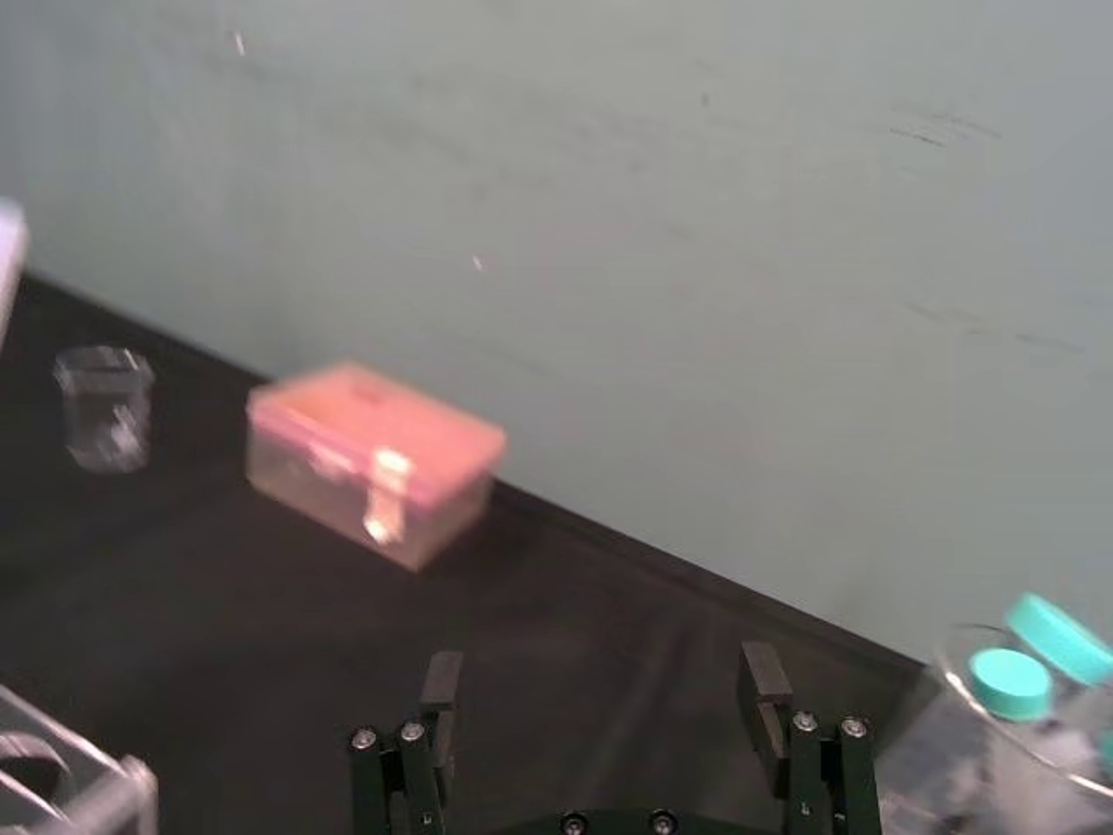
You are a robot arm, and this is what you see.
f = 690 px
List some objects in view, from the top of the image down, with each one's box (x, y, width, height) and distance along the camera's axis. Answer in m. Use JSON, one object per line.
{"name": "clear beaker", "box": [54, 346, 101, 127], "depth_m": 0.342}
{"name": "clear plastic container", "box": [247, 364, 259, 207], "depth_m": 0.337}
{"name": "clear plastic container", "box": [876, 626, 237, 209], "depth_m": 0.231}
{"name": "bottle with teal cap", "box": [969, 647, 85, 75], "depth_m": 0.219}

